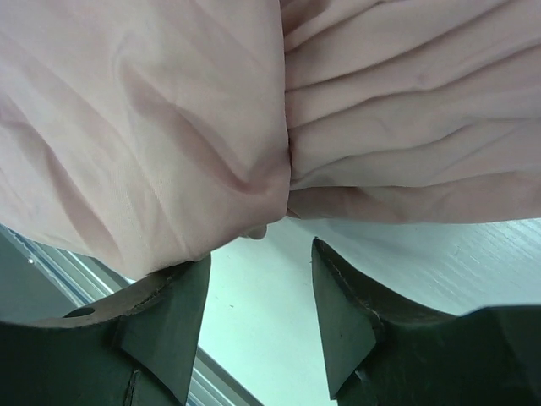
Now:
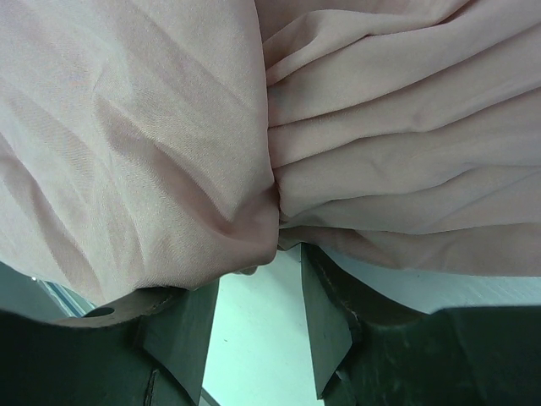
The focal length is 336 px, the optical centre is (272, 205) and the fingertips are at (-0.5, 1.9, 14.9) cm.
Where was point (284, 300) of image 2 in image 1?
[289, 265]
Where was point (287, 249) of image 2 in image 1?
[294, 214]
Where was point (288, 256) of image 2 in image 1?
[294, 222]
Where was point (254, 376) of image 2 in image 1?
[260, 340]
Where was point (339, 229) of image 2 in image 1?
[346, 188]
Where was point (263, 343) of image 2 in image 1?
[268, 307]
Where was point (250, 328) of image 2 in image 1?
[256, 293]
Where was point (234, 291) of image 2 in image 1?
[241, 257]
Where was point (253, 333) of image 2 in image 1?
[258, 298]
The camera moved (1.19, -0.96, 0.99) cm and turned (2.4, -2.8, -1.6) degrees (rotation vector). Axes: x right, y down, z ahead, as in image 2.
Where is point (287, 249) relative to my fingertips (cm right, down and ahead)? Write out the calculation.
Same point in image 1: (294, 214)
Lens distortion: small
Corrected for the turn = (294, 214) rotated by (-2.4, 2.8, 1.6) degrees = (310, 229)
Parallax in x = 310 − 287 = 23 px
Pixels from centre = 310 − 272 = 38 px
Depth = (focal length × move right − pixels from centre × move ahead) ÷ parallax = (336 × 1.19 − 38 × 0.99) ÷ 23 = (399.84 − 37.62) ÷ 23 = 362.22 ÷ 23 = 15.7 cm
Right of the camera = (x − centre x) × depth ÷ focal length = (287 − 272) × 15.7 ÷ 336 = 0.7 cm
Down from the camera = (y − centre y) × depth ÷ focal length = (249 − 205) × 15.7 ÷ 336 = 2.1 cm
Offset = (right, down, depth) − fingertips = (0.7, 2.1, 15.7) − (-0.5, 1.9, 14.9) = (1.2, 0.2, 0.8) cm
Is that point where the fingertips would close? yes
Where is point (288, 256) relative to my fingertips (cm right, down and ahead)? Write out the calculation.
Same point in image 1: (294, 222)
Lens distortion: small
Corrected for the turn = (294, 222) rotated by (-2.4, 2.8, 1.6) degrees = (310, 237)
Parallax in x = 310 − 288 = 22 px
Pixels from centre = 310 − 272 = 38 px
Depth = (focal length × move right − pixels from centre × move ahead) ÷ parallax = (336 × 1.19 − 38 × 0.99) ÷ 22 = (399.84 − 37.62) ÷ 22 = 362.22 ÷ 22 = 16.5 cm
Right of the camera = (x − centre x) × depth ÷ focal length = (288 − 272) × 16.5 ÷ 336 = 0.8 cm
Down from the camera = (y − centre y) × depth ÷ focal length = (256 − 205) × 16.5 ÷ 336 = 2.5 cm
Offset = (right, down, depth) − fingertips = (0.8, 2.5, 16.5) − (-0.5, 1.9, 14.9) = (1.3, 0.6, 1.6) cm
Is that point where the fingertips would close? maybe
